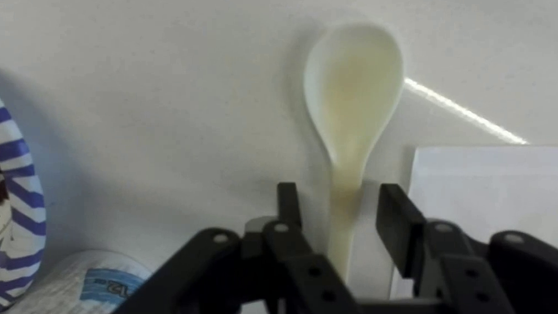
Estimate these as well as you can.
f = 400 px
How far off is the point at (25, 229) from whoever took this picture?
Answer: Approximately 14.1 centimetres.
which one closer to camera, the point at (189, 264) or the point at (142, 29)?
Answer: The point at (189, 264), by the look of it.
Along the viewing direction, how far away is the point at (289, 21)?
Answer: Looks like 15.0 centimetres.
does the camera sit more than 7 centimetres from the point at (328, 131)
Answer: yes
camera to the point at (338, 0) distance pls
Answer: Maybe 14.7 centimetres.
